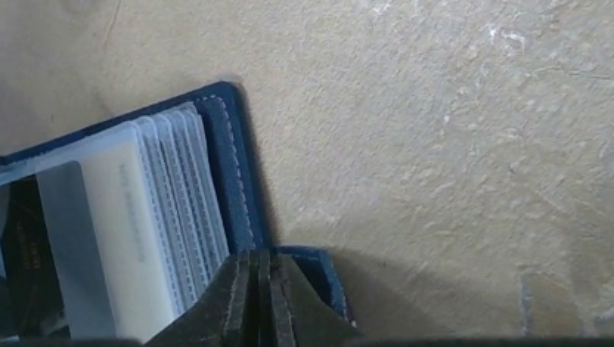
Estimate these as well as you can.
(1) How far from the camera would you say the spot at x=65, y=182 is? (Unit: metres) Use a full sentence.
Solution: The spot at x=65, y=182 has a depth from the camera of 0.179 metres.
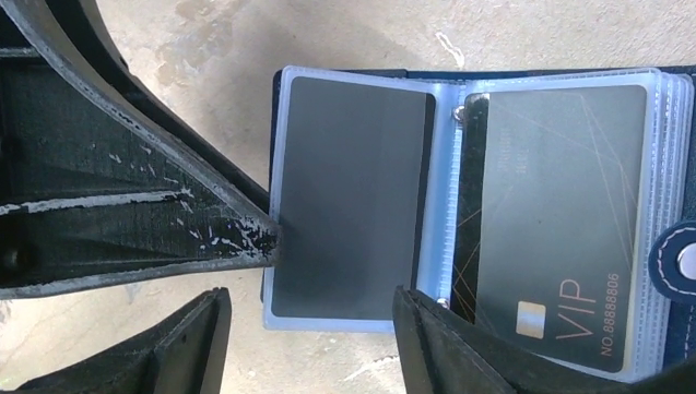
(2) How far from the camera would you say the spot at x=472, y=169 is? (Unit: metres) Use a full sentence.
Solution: The spot at x=472, y=169 has a depth from the camera of 0.167 metres.
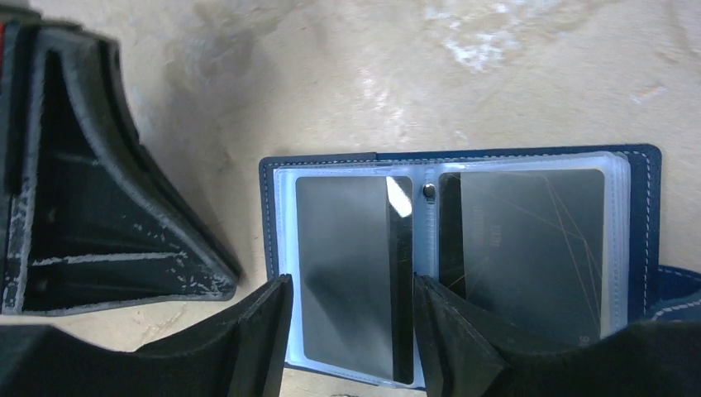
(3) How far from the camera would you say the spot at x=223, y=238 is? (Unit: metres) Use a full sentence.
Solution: The spot at x=223, y=238 has a depth from the camera of 0.191 metres.
